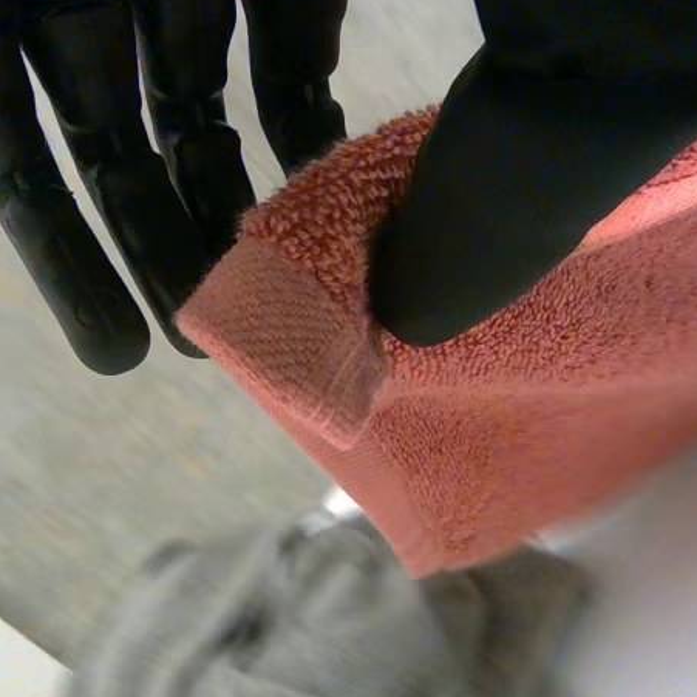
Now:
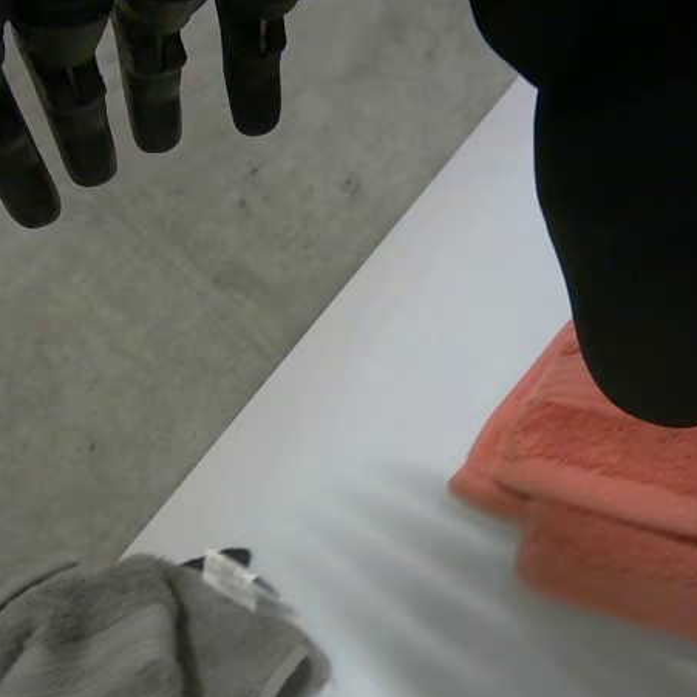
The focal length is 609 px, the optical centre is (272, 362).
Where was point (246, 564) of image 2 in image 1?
hidden
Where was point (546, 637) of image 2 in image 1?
out of view
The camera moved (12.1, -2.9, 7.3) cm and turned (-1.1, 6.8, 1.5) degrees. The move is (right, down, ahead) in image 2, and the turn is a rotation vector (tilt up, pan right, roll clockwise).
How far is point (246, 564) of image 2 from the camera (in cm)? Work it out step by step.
In image 1: hidden, so can't triangulate
Depth ≈ 41.7 cm
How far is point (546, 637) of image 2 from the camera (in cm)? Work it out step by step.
In image 1: out of view, so can't triangulate
Depth ≈ 22.8 cm
